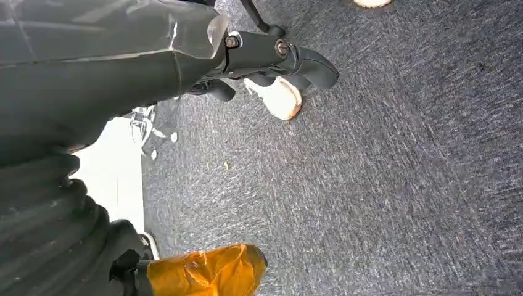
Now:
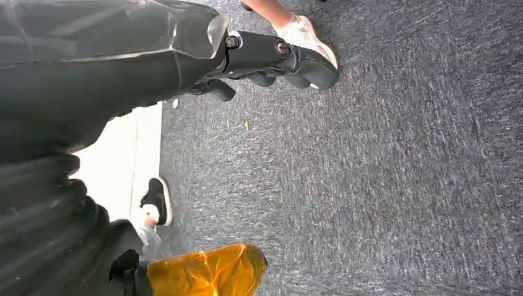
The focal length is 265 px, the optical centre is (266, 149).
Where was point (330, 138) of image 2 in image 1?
[306, 164]
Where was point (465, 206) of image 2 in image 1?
[438, 206]
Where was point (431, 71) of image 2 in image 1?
[382, 90]
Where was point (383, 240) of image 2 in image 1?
[373, 254]
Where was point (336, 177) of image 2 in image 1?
[318, 201]
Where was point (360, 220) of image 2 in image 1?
[348, 239]
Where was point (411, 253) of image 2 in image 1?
[401, 262]
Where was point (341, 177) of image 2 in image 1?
[323, 199]
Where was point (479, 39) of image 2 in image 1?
[414, 58]
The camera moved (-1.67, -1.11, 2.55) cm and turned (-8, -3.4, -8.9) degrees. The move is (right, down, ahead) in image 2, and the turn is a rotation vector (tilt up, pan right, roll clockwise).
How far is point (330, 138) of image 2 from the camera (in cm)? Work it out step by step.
Same point in image 1: (306, 164)
Lens distortion: small
Corrected for the turn = (306, 164) rotated by (8, 3.4, 8.9) degrees = (322, 134)
Disparity in x = 322 - 330 = -8 px, too small to triangulate
Depth by eye ≈ 73.4 cm
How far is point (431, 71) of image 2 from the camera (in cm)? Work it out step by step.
Same point in image 1: (382, 90)
Lens distortion: small
Corrected for the turn = (382, 90) rotated by (8, 3.4, 8.9) degrees = (417, 69)
Disparity in x = 417 - 431 = -14 px
Pixels from centre = 417 - 266 = 151 px
Depth = (focal length * move right - pixels from centre * move ahead) / disparity = (265 * (-1.67) - 151 * 2.55) / (-14) = (-442.55 - 385.05) / (-14) = -827.6 / (-14) = 59.1 cm
